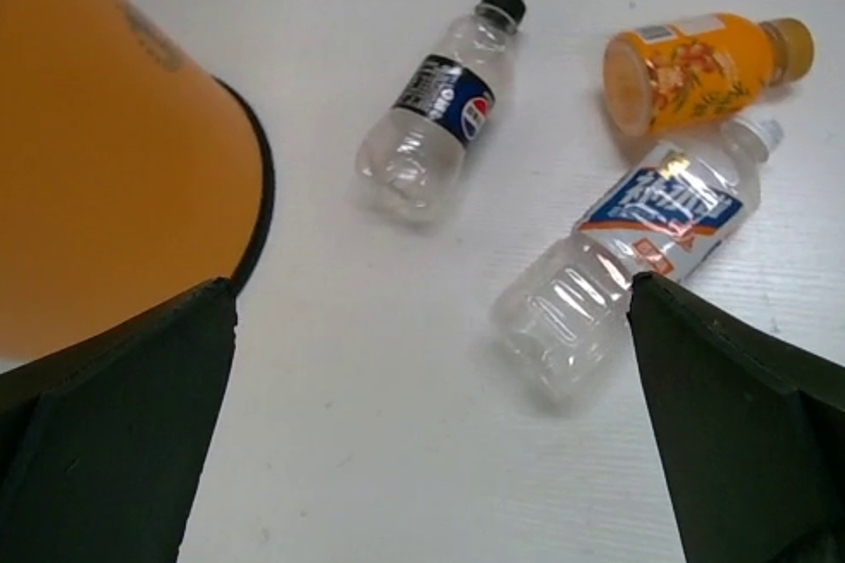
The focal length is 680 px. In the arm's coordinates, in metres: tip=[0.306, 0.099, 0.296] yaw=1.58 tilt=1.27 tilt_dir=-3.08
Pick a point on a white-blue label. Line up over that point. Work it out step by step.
White-blue label: pixel (634, 247)
Going straight down, the gripper lands at: (533, 407)
Offset right in the image ≈ 0.061 m
Offset up in the image ≈ 0.071 m
Image right, in the arm's axes = (cos(yaw), sin(yaw)) = (cos(1.58), sin(1.58)) = (-0.009, 1.000)
Image up, in the arm's axes = (-sin(yaw), cos(yaw)) = (-1.000, -0.009)
Move = offset right × image right + offset up × image up = 0.061 × (-0.009, 1.000) + 0.071 × (-1.000, -0.009) = (-0.072, 0.060) m
Goal = tip + move = (0.306, 0.099) + (-0.072, 0.060) = (0.234, 0.159) m
Distance to move = √((-0.072)² + 0.060²) = 0.094 m
Already lined up (within 0.02 m)? 0.094 ≥ 0.02, so no
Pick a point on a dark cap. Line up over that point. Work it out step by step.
Dark cap: pixel (503, 4)
Going straight down, the gripper lands at: (533, 407)
Offset right in the image ≈ -0.002 m
Offset up in the image ≈ 0.246 m
Image right, in the arm's axes = (cos(yaw), sin(yaw)) = (cos(1.58), sin(1.58)) = (-0.009, 1.000)
Image up, in the arm's axes = (-sin(yaw), cos(yaw)) = (-1.000, -0.009)
Move = offset right × image right + offset up × image up = -0.002 × (-0.009, 1.000) + 0.246 × (-1.000, -0.009) = (-0.246, -0.004) m
Goal = tip + move = (0.306, 0.099) + (-0.246, -0.004) = (0.060, 0.095) m
Distance to move = √((-0.246)² + (-0.004)²) = 0.246 m
Already lined up (within 0.02 m)? 0.246 ≥ 0.02, so no
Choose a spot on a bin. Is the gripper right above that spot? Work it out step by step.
Bin: pixel (57, 164)
Going straight down, the gripper lands at: (533, 407)
Offset right in the image ≈ -0.184 m
Offset up in the image ≈ 0.088 m
Image right, in the arm's axes = (cos(yaw), sin(yaw)) = (cos(1.58), sin(1.58)) = (-0.009, 1.000)
Image up, in the arm's axes = (-sin(yaw), cos(yaw)) = (-1.000, -0.009)
Move = offset right × image right + offset up × image up = -0.184 × (-0.009, 1.000) + 0.088 × (-1.000, -0.009) = (-0.086, -0.185) m
Goal = tip + move = (0.306, 0.099) + (-0.086, -0.185) = (0.220, -0.086) m
Distance to move = √((-0.086)² + (-0.185)²) = 0.204 m
Lined up (within 0.02 m)? 0.204 ≥ 0.02, so no
